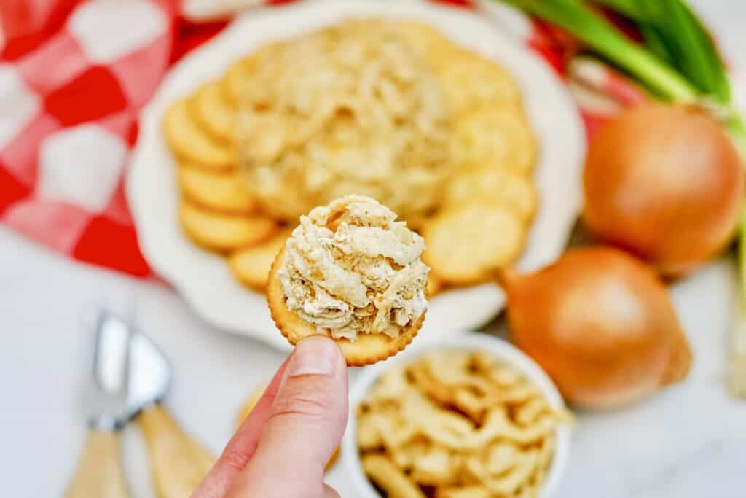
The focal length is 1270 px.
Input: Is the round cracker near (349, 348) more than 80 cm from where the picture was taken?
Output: No
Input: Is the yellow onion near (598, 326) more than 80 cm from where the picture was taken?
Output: No
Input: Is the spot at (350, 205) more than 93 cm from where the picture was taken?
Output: No
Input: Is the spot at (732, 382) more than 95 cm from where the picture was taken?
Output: No
